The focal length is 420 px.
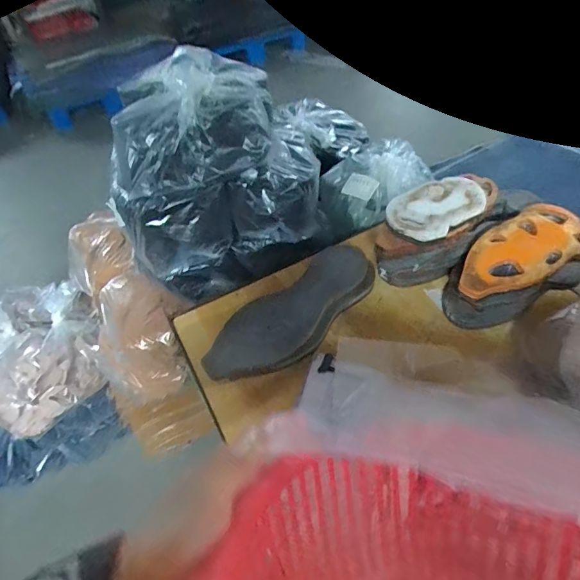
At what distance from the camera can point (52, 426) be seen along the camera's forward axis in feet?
3.587

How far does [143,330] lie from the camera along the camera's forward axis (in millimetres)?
803

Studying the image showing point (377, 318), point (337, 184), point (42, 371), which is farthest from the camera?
point (42, 371)

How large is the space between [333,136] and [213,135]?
18.58 inches

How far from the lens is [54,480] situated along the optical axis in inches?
50.77

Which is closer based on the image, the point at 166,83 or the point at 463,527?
the point at 463,527

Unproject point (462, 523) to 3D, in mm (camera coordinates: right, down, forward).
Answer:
(145, 195, 349)

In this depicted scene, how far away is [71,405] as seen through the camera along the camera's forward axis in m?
1.080

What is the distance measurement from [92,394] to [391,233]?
0.912 metres

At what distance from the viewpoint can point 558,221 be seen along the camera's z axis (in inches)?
26.02

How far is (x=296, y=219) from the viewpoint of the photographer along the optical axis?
0.756 m

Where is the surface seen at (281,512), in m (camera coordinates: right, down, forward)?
(-0.005, 0.141, 0.263)

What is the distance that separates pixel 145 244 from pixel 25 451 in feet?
2.551

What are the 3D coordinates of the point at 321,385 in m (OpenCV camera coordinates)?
(0.046, 0.139, 0.606)

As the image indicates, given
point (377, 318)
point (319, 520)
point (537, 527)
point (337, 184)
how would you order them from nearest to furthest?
point (319, 520)
point (537, 527)
point (377, 318)
point (337, 184)

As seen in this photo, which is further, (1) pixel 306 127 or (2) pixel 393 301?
(1) pixel 306 127

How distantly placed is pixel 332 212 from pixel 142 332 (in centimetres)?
49.3

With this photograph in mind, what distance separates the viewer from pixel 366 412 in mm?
544

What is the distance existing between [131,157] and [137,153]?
11 mm

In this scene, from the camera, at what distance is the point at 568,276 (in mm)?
638

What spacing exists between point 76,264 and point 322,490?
2.999 ft

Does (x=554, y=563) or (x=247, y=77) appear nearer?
(x=554, y=563)

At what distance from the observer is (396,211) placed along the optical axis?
64.0cm
